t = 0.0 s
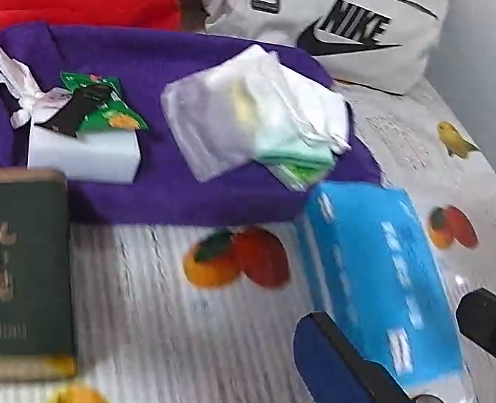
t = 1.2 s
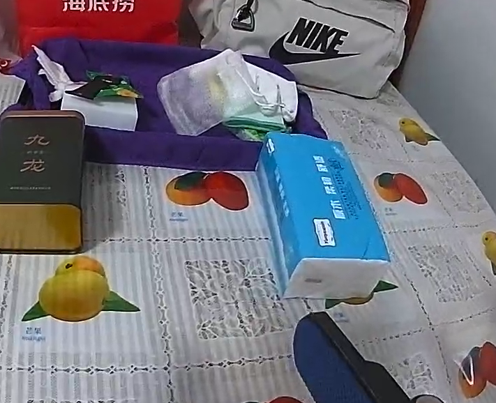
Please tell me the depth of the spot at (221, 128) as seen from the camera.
0.489 m

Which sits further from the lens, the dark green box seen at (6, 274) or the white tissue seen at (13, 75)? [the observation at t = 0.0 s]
The white tissue

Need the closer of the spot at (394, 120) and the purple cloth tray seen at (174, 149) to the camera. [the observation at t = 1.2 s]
The purple cloth tray seen at (174, 149)

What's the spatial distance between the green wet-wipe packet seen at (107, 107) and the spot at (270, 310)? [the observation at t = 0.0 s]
0.193 m

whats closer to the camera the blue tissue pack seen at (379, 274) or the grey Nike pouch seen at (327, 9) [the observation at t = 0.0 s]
The blue tissue pack

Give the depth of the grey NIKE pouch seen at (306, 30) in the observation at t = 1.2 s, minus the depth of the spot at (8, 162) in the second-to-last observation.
0.304 m

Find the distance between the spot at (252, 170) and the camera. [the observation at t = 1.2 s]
0.465 m

